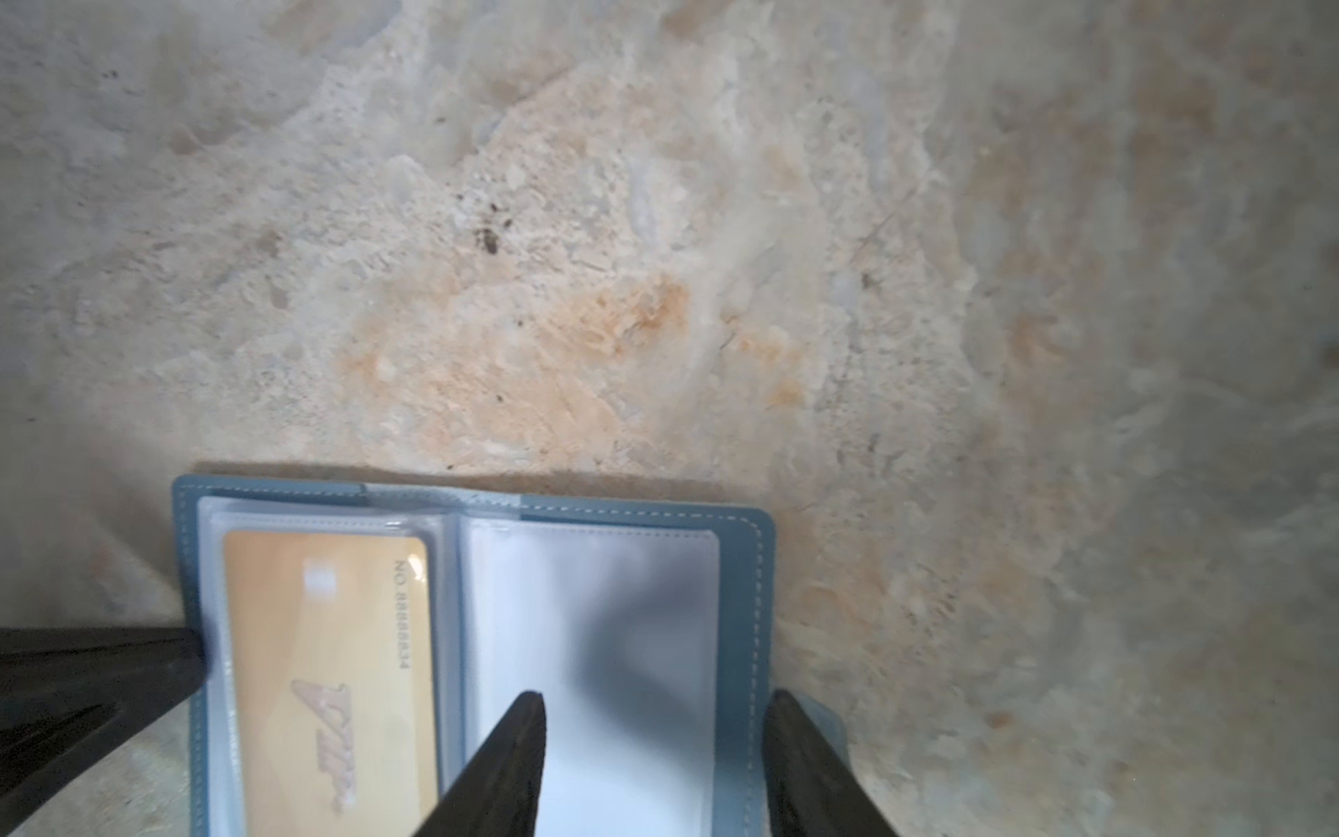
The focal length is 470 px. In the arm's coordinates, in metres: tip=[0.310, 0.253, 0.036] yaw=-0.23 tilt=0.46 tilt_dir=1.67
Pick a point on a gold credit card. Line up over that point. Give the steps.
Gold credit card: pixel (328, 597)
Spot straight below the gripper: (652, 674)
Gap right in the image ≈ -0.079 m
Gap up in the image ≈ 0.017 m
Image right, in the arm's axes = (cos(yaw), sin(yaw)) = (cos(-0.23), sin(-0.23)) = (0.974, -0.228)
Image up, in the arm's axes = (-sin(yaw), cos(yaw)) = (0.228, 0.974)
Move = gap right · image right + gap up · image up = -0.079 · (0.974, -0.228) + 0.017 · (0.228, 0.974) = (-0.073, 0.035) m
New position = tip + move = (0.310, 0.253) + (-0.073, 0.035) = (0.237, 0.288) m
Length of the move = √((-0.073)² + 0.035²) = 0.081 m
Lined up already (within 0.02 m)? 0.081 ≥ 0.02, so no
